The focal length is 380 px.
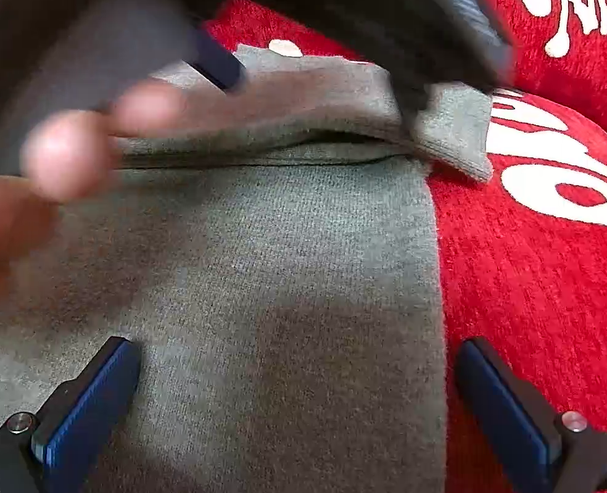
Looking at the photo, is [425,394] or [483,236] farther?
[483,236]

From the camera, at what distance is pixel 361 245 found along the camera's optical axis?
0.464ft

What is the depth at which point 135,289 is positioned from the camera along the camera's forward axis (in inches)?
5.10

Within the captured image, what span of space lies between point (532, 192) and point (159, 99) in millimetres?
194

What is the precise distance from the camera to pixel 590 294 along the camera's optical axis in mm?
131

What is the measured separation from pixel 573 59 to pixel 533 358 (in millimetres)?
356

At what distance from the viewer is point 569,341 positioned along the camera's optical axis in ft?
0.380

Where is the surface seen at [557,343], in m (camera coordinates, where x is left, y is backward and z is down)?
(-0.096, -0.116, 0.037)

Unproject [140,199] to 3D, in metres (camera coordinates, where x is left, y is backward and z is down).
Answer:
(0.076, -0.165, -0.022)

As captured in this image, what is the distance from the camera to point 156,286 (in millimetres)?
130

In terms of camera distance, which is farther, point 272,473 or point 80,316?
point 80,316

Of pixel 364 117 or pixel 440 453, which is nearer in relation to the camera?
pixel 440 453

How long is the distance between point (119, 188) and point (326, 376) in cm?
13.5

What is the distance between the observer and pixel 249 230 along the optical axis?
15.0cm

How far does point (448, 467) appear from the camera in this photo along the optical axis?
0.293 feet

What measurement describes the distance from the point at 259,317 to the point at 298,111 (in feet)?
0.323

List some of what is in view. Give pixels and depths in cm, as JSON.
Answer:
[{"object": "grey knitted garment", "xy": [256, 294], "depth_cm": 12.8}]

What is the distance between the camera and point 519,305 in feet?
0.422
